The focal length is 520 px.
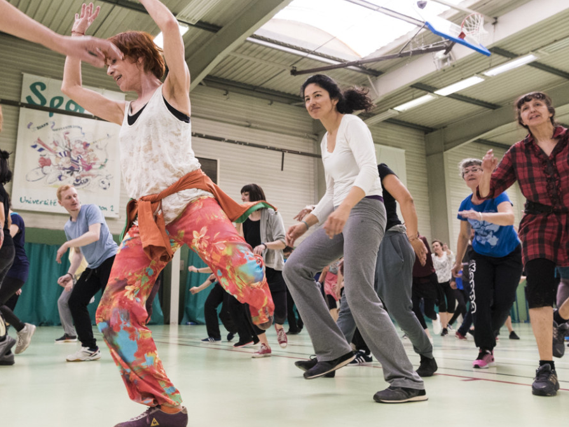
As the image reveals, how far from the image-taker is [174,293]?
12.0m

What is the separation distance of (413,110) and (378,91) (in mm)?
2313

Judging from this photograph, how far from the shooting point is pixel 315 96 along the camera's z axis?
9.32ft

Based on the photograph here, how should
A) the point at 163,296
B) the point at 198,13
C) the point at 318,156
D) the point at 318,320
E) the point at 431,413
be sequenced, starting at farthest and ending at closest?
1. the point at 318,156
2. the point at 163,296
3. the point at 198,13
4. the point at 318,320
5. the point at 431,413

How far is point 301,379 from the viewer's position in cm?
327

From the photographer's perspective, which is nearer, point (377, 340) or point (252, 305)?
point (252, 305)

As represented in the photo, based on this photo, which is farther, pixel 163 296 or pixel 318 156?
pixel 318 156

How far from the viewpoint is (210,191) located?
1925 millimetres

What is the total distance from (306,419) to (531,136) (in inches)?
81.9

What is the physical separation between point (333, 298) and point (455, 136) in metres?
10.5

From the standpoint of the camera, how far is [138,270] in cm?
181

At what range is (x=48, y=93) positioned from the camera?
11.2 meters

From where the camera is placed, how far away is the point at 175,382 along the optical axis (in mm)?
3099

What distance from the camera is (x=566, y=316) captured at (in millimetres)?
2990

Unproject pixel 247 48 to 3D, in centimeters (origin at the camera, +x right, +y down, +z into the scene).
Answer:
(-87, -389, 1216)

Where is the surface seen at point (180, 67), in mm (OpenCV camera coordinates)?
(-378, -530, 1870)

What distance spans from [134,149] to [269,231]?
328cm

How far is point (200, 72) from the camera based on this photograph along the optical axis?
1172 cm

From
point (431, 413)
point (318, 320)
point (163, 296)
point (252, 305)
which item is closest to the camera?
point (252, 305)

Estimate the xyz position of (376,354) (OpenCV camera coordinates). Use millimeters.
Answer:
(437, 670, 2487)

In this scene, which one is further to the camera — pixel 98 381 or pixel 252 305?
pixel 98 381

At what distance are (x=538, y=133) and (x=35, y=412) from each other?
2.93m

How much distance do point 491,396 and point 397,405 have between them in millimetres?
582
